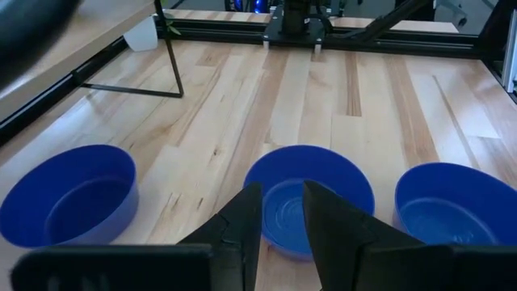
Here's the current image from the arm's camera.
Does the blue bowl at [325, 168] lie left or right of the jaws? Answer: Right.
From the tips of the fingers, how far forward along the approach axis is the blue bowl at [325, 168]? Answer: 16.7 centimeters.
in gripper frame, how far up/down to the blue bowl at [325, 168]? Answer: Down 6.4 centimeters.
